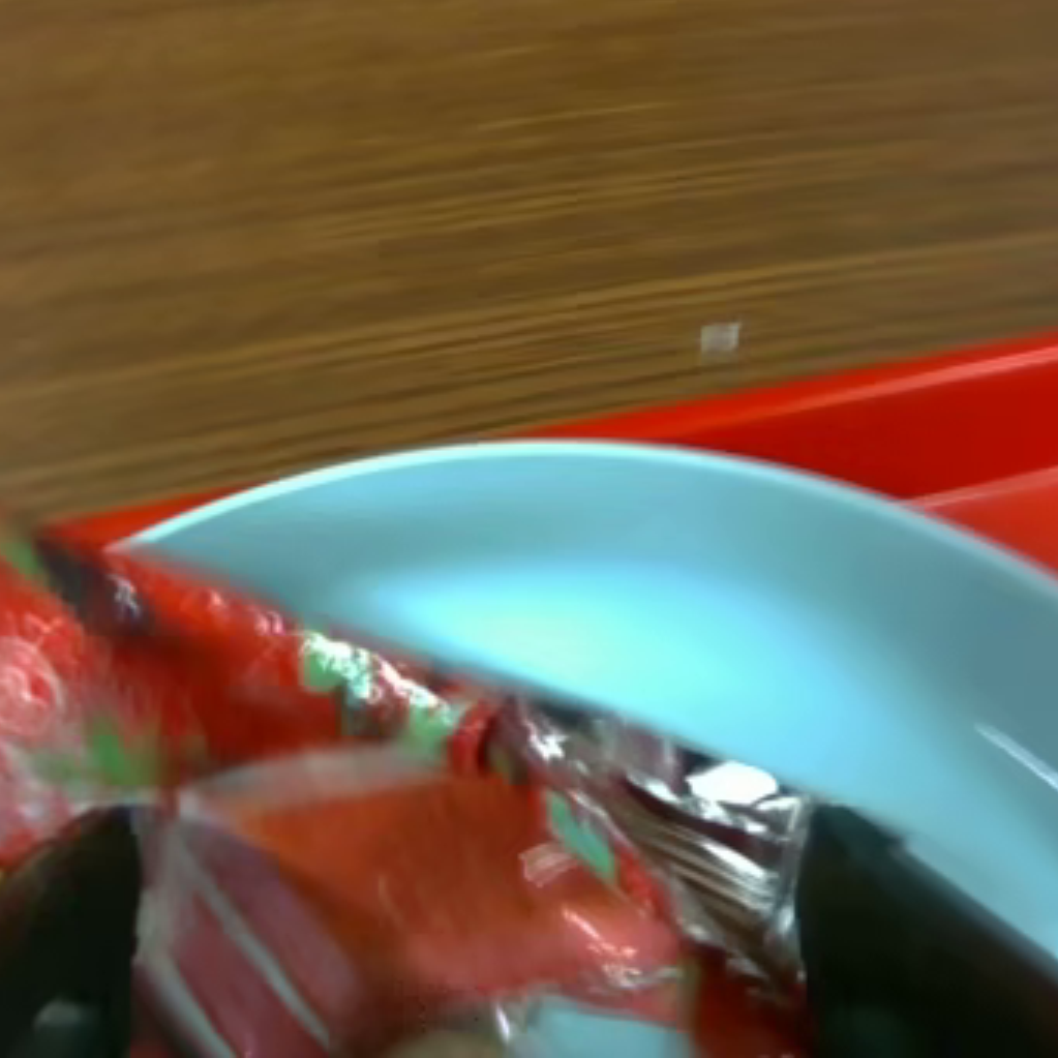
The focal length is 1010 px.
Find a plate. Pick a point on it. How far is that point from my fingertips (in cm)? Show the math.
Where the fingertips would meet: pixel (469, 859), depth: about 9.5 cm
Plate: pixel (708, 591), depth: about 11.8 cm
Ahead = object depth - fingertip depth = 11.8 - 9.5 = 2.3 cm
Right of the fingertips: about 2.8 cm
Down from the fingertips: about -2.3 cm
Distance = sqrt(ahead^2 + right^2 + down^2) = sqrt(2.3^2 + 2.8^2 + (-2.3)^2) = 4.3 cm
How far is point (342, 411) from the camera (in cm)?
13.6
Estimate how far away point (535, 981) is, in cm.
9.0
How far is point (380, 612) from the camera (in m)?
0.115
